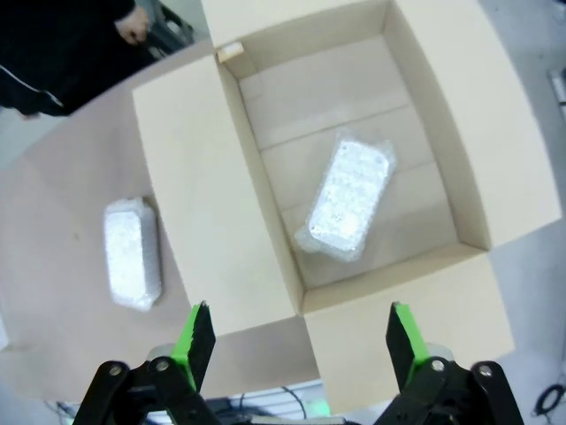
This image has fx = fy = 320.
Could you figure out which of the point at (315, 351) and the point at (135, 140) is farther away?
the point at (135, 140)

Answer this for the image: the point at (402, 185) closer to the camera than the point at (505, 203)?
no

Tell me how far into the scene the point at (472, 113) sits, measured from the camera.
around 328 millimetres

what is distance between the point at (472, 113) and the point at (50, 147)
around 744 millimetres

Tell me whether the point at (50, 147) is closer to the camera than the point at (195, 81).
no

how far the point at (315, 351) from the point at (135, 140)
around 437 millimetres

